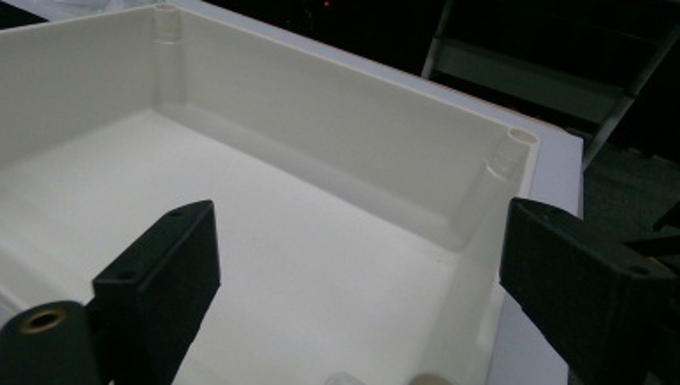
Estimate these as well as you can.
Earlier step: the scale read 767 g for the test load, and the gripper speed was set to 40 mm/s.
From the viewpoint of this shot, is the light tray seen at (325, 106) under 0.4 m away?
Yes

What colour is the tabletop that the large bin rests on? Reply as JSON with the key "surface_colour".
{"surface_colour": "white"}

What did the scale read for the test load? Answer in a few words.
It read 767 g.

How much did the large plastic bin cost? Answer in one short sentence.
I can't tell the bin's price from a photo.

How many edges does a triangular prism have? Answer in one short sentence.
A triangular prism has nine edges.

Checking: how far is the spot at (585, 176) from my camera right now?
Around 1.792 m

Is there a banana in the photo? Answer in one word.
No

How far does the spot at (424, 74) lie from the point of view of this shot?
Around 1.764 m

